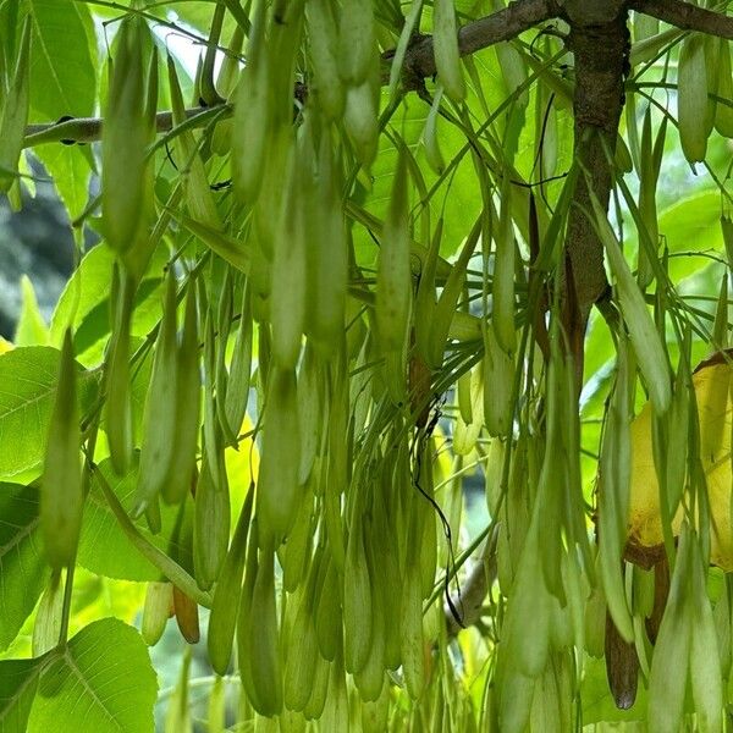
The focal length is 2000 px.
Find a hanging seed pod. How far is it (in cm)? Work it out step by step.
Pixel: (159, 407)
Opposite edges: (137, 514), (171, 270)
Size in pixels = √((171 − 137)² + (514 − 270)²) = 246 px
True size ≈ 4.1 cm
Distance = focal length × true size / size in pixels = 2000 × 4.1 / 246 = 33.3 cm
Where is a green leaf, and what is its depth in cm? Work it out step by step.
Pixel: (111, 538)
Opposite edges: (106, 459), (127, 579)
Size in pixels = √((127 − 106)² + (579 − 459)²) = 122 px
True size ≈ 2.7 cm
Distance = focal length × true size / size in pixels = 2000 × 2.7 / 122 = 44.3 cm
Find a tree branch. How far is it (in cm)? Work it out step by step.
Pixel: (94, 127)
Opposite edges: (26, 137), (224, 108)
Size in pixels = √((224 − 26)² + (137 − 108)²) = 200 px
True size ≈ 3.8 cm
Distance = focal length × true size / size in pixels = 2000 × 3.8 / 200 = 38.0 cm
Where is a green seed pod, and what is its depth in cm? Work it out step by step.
Pixel: (62, 469)
Opposite edges: (58, 567), (67, 330)
Size in pixels = √((67 − 58)² + (567 − 330)²) = 237 px
True size ≈ 3.8 cm
Distance = focal length × true size / size in pixels = 2000 × 3.8 / 237 = 32.1 cm
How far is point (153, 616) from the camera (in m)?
0.44
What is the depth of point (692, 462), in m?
0.36
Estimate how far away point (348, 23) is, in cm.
31.0
